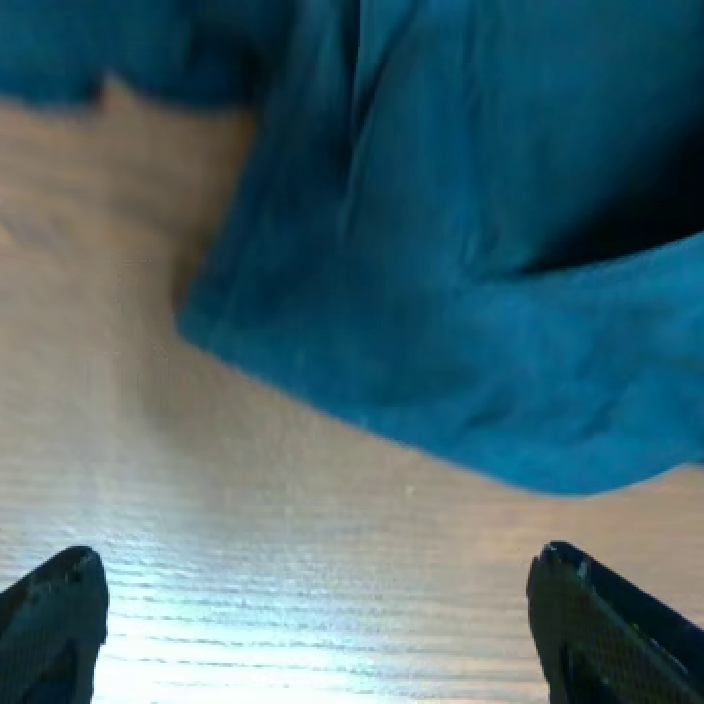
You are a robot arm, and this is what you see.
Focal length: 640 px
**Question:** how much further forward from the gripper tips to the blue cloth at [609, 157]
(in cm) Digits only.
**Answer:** 19.3

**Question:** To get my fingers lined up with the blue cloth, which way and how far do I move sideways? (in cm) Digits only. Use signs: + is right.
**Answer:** +11.7

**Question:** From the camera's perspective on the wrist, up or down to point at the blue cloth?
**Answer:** up

